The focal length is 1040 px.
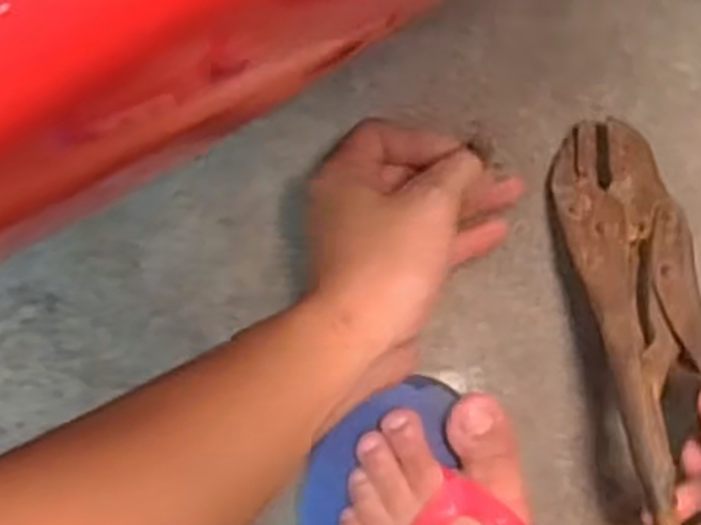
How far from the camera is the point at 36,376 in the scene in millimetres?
628

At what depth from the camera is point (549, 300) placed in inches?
22.51

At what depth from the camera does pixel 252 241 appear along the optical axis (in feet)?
1.94

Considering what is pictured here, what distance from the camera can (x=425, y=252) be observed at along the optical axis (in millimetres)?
459

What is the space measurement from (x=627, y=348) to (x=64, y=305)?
0.32m

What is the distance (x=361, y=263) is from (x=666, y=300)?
16.1cm

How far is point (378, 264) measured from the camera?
45.0 cm

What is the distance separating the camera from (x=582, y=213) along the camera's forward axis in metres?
0.53

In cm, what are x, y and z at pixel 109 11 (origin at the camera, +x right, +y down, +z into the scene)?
(-3.4, -3.7, 16.3)

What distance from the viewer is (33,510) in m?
0.34

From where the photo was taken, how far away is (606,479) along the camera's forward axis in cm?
57.7

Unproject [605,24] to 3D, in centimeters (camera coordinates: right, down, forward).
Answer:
(13.7, -12.8, 54.7)

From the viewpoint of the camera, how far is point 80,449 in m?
0.37

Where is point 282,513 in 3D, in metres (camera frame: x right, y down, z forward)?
(-0.037, 0.146, 0.616)
